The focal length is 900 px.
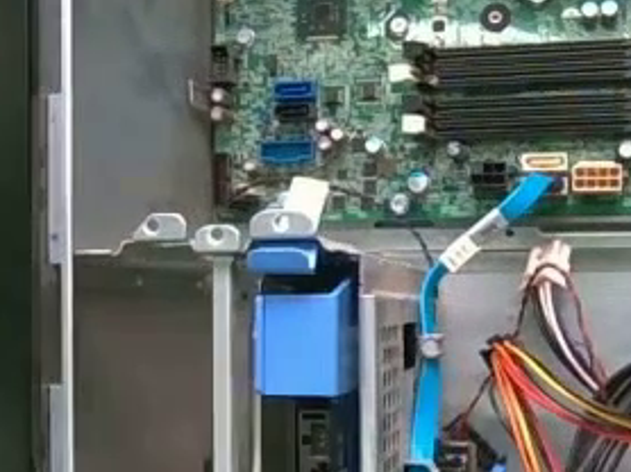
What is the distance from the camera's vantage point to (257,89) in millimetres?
394

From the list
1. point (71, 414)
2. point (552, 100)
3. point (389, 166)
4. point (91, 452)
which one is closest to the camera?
point (71, 414)

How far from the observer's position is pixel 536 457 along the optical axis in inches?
11.57

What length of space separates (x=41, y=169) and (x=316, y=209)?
10.9 centimetres

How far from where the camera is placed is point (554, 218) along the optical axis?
36.2cm

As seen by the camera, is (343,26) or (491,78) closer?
(491,78)

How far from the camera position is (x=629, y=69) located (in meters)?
0.345

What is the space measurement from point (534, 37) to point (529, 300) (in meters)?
0.106

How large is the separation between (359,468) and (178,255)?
8.5 centimetres

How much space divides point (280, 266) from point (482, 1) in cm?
18.9

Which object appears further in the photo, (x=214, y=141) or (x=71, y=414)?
(x=214, y=141)

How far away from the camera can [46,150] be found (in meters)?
0.246

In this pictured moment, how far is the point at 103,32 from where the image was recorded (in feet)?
1.046

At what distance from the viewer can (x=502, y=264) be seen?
1.209 ft

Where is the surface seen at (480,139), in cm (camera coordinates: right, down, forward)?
(6.7, -3.8, 36.4)

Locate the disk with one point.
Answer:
(312,441)

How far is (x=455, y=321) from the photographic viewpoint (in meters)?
0.374

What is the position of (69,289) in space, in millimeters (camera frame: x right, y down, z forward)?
(-65, 15, 242)
